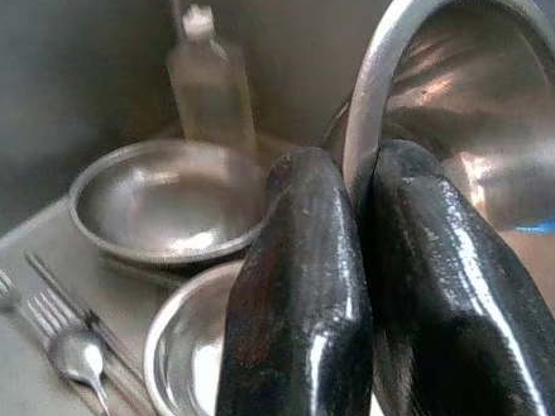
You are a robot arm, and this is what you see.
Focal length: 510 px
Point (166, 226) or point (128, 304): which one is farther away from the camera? Point (166, 226) is further.
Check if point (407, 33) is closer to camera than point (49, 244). Yep
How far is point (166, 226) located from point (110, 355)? They're about 14.9 cm apart.
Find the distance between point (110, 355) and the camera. Estimated at 39.5 cm.
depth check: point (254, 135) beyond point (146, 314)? Yep
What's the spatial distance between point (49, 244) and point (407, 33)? Close to 47.0 cm.
